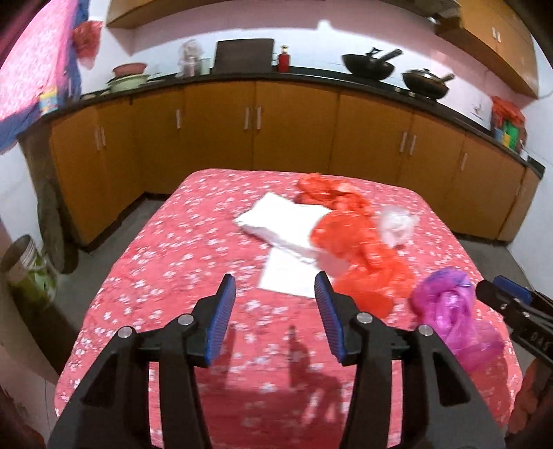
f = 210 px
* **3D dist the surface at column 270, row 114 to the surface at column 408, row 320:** 93.7 centimetres
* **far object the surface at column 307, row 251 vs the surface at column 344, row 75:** The surface at column 344, row 75
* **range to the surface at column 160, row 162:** 108.1 centimetres
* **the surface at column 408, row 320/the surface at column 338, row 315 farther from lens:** The surface at column 408, row 320
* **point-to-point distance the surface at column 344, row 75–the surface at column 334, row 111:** 61.1 centimetres
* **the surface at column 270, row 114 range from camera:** 87.7 centimetres
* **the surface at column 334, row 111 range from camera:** 83.0 centimetres
